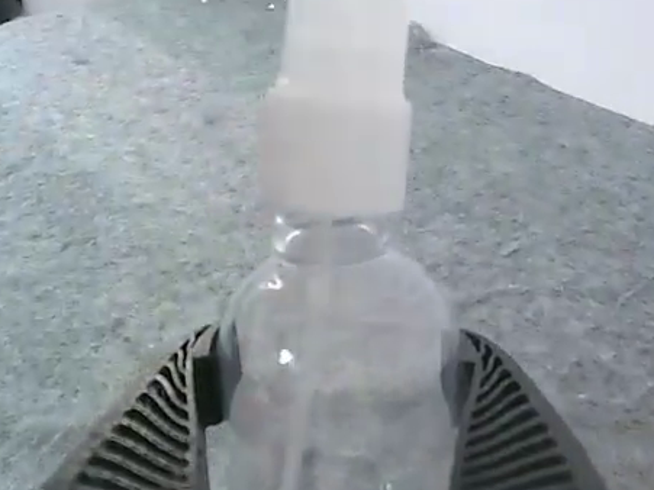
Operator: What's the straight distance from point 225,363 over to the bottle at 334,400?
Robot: 22 millimeters
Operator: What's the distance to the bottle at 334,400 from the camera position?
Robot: 125 millimeters
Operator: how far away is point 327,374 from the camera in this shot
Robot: 123 millimeters
